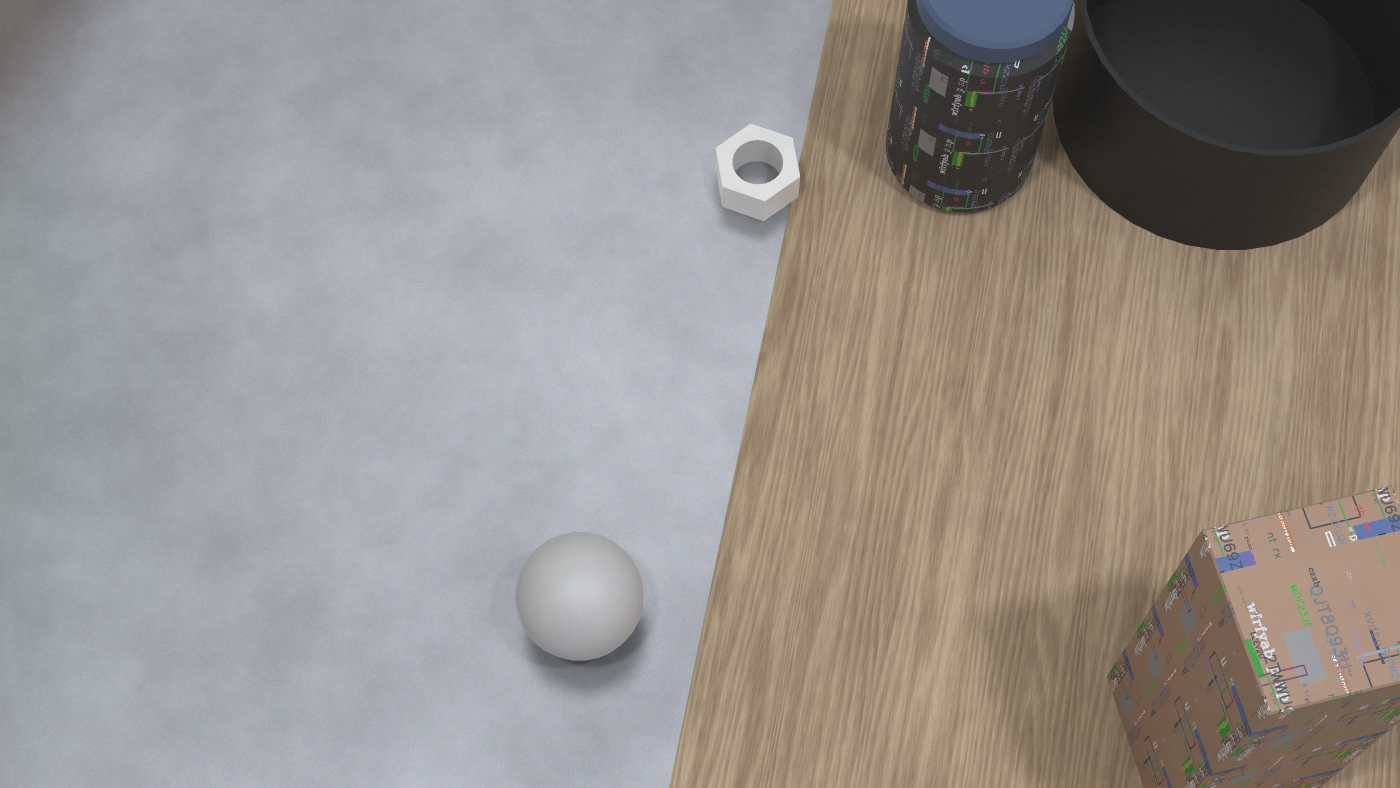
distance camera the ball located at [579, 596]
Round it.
0.87 metres.
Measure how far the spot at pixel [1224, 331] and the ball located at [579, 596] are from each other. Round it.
0.34 metres.
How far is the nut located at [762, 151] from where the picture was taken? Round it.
1.01 metres.
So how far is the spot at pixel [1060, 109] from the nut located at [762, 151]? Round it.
0.15 metres.
